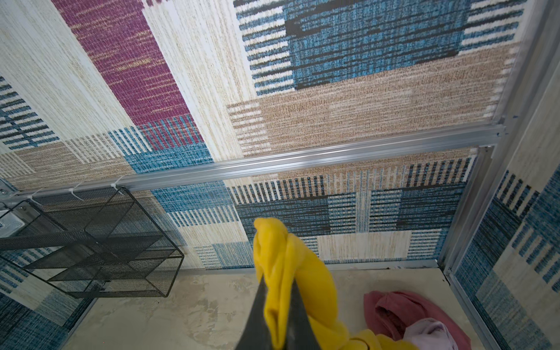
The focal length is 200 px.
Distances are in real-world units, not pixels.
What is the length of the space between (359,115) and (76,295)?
3.092ft

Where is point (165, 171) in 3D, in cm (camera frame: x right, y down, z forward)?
(-26.3, -0.3, 46.7)

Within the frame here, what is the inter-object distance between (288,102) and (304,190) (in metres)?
0.21

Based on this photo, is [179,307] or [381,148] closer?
[381,148]

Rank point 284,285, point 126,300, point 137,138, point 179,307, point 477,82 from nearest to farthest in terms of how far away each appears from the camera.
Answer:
point 284,285, point 477,82, point 137,138, point 179,307, point 126,300

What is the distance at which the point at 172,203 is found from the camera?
56.1cm

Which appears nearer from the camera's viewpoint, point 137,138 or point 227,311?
point 137,138

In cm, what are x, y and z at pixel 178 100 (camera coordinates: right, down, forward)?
(-18.9, -13.0, 37.9)

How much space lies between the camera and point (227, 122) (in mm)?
402

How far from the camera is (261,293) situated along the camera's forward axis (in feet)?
0.25

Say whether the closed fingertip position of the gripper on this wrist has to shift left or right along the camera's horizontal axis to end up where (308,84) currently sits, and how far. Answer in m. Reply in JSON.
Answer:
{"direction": "right", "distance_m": 0.057}

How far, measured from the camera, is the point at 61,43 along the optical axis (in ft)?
1.09

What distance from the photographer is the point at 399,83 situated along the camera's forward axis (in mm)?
335

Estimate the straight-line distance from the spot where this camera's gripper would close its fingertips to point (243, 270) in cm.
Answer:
64.1

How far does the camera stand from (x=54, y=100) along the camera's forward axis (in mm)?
394

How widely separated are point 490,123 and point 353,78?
0.26 m

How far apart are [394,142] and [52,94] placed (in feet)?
2.20

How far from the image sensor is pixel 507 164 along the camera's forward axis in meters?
0.37

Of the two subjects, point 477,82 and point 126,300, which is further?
point 126,300

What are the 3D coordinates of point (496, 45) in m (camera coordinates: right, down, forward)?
(0.332, -0.179, 0.296)

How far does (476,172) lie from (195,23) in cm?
59.4

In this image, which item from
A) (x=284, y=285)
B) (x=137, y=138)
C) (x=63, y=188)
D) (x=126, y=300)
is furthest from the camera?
(x=126, y=300)

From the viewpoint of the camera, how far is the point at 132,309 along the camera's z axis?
64.2 cm

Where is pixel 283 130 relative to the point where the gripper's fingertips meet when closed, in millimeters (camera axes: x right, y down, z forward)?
(16, -130, 310)

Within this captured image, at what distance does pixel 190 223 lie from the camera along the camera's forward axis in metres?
0.60

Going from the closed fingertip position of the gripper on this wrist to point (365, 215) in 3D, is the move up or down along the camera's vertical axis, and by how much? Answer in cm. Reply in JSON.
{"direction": "down", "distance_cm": 5.8}

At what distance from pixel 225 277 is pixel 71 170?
20.19 inches
